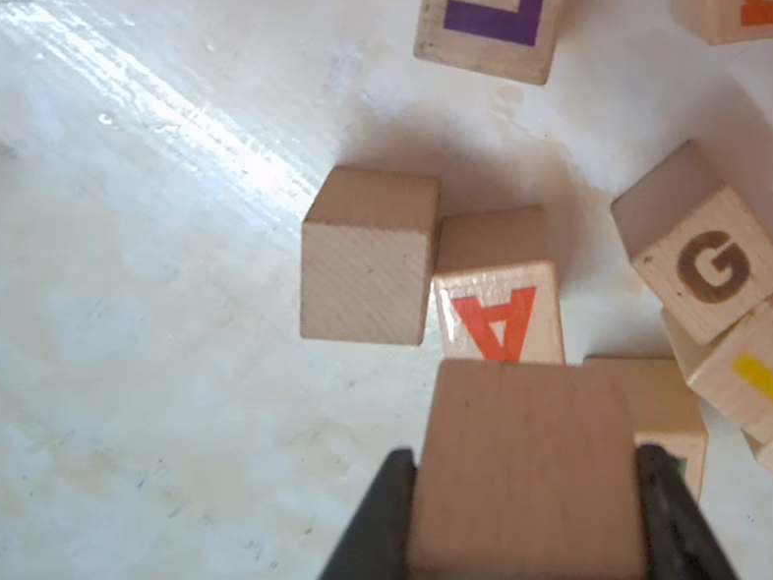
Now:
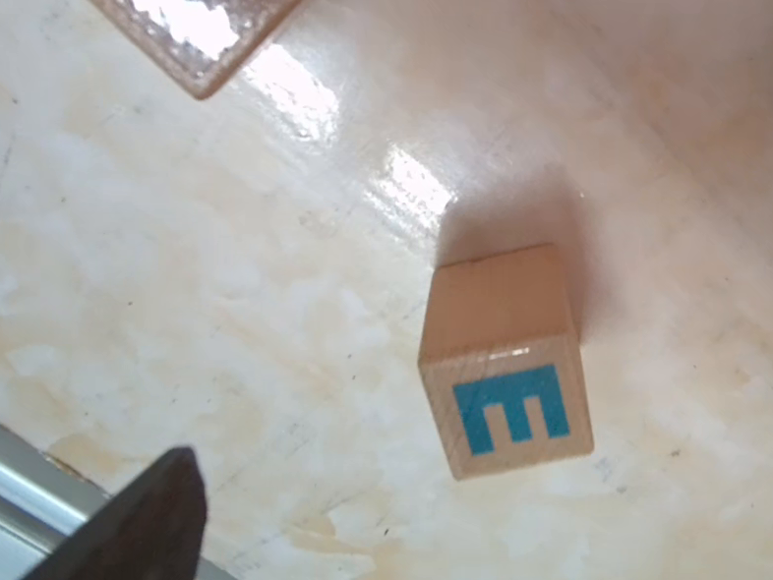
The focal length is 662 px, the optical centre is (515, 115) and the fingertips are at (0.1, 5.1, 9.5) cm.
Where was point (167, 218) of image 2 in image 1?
out of view
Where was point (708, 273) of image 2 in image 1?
[291, 388]
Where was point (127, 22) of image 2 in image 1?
out of view
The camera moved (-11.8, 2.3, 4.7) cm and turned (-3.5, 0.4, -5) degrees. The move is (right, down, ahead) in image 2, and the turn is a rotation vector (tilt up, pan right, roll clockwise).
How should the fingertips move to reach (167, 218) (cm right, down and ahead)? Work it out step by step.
In image 1: out of view, so can't triangulate
Depth by eye ≈ 14.5 cm
Right of the camera ≈ -7.6 cm
Down from the camera ≈ 2.1 cm
Offset = (right, down, depth) - fingertips = (-7.6, 2.1, 14.5) - (0.1, 5.1, 9.5) = (-7.7, -3.0, 5.0) cm
Between the fingers? no
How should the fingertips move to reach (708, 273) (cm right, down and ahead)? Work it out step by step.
In image 1: (291, 388)
Lens distortion: small
With the camera's turn undone = (291, 388) rotated by (3.5, -0.4, 5) degrees = (270, 322)
Parallax in x = 270 - 708 = -438 px
Pixels from centre = 270 - 515 = -245 px
Depth = (focal length × move right - pixels from centre × move ahead) / parallax = (662 × (-11.8) - (-245) × 4.7) / (-438) = (-7811.6 - (-1151.5)) / (-438) = -6660.1 / (-438) = 15.2 cm
Right of the camera ≈ 4.4 cm
Down from the camera ≈ 3.4 cm
Offset = (right, down, depth) - fingertips = (4.4, 3.4, 15.2) - (0.1, 5.1, 9.5) = (4.3, -1.7, 5.7) cm
Between the fingers? no
